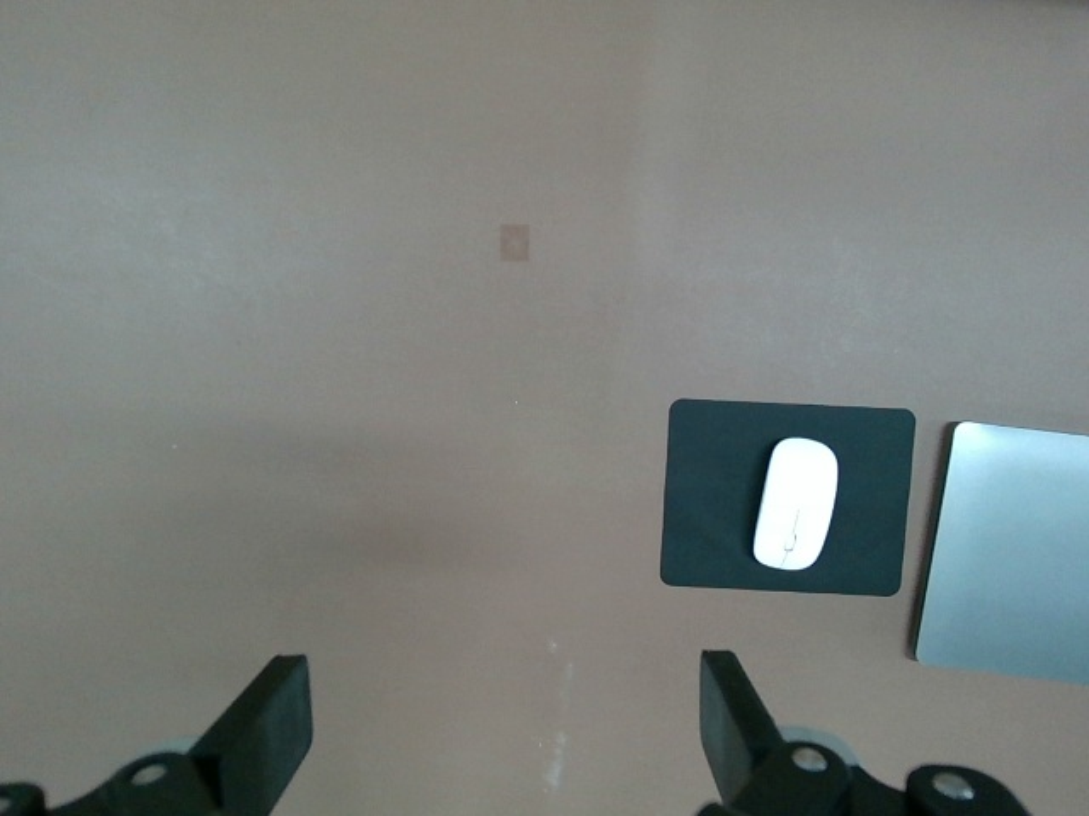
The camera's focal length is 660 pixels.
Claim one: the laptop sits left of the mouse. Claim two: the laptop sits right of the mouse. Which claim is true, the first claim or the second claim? the second claim
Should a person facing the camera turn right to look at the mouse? no
